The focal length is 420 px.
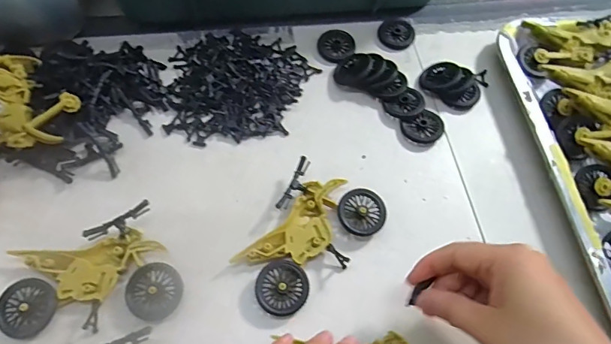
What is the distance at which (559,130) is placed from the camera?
35.9 cm

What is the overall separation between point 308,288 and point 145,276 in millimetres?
116

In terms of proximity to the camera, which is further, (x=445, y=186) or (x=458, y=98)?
(x=458, y=98)

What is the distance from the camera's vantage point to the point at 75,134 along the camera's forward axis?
324 millimetres

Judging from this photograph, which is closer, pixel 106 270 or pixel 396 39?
pixel 106 270

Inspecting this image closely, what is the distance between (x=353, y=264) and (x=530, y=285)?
13.0 centimetres

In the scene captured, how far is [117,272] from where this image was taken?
11.58 inches

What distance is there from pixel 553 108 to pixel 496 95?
49 millimetres

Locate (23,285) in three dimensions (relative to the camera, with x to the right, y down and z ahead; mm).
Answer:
(-193, 77, 287)

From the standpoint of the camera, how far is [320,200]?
0.33 meters

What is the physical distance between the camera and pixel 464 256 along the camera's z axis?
0.25m

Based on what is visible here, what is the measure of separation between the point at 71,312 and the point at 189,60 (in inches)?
9.18

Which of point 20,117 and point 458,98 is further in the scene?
point 458,98

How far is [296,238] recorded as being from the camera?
31.7 cm

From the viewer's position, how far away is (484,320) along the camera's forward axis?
0.750ft

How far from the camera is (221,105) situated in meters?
0.36

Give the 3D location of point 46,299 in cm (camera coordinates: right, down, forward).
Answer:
(-17.6, 8.7, 28.5)

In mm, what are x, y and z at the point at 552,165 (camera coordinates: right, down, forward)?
(201, -5, 340)

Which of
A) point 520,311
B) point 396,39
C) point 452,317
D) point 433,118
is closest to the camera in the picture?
point 520,311

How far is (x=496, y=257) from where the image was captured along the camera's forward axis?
23.8 cm

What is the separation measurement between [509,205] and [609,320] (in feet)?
0.34

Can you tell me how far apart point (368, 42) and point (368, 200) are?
0.569 ft

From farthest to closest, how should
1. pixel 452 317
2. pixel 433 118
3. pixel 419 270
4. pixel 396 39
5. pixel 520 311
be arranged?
1. pixel 396 39
2. pixel 433 118
3. pixel 419 270
4. pixel 452 317
5. pixel 520 311
